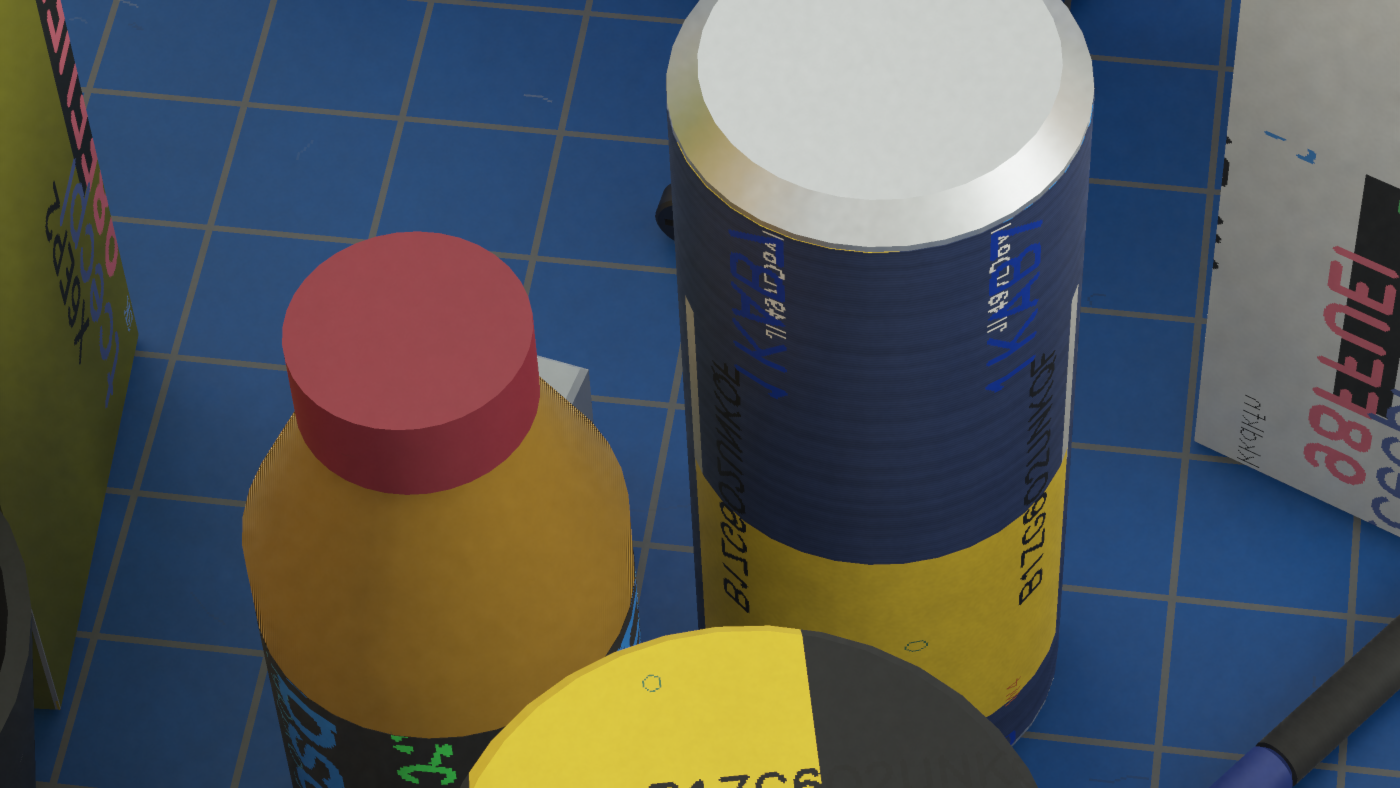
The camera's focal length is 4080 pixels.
the can seen at x=884, y=323 observed depth (centimetres) = 50.2
less depth (the surface at x=82, y=579 vs the bottle seen at x=426, y=520) = bottle seen at x=426, y=520
closer to viewer the surface at x=589, y=770 vs the surface at x=457, y=613 = surface at x=589, y=770
farther from viewpoint the surface at x=1055, y=38 vs the surface at x=1086, y=325 = surface at x=1086, y=325
depth order the surface at x=660, y=10 vs the surface at x=399, y=579 - farther = surface at x=660, y=10
Distance (the bottle seen at x=426, y=520, the can seen at x=884, y=323) (centimetres) = 6.1
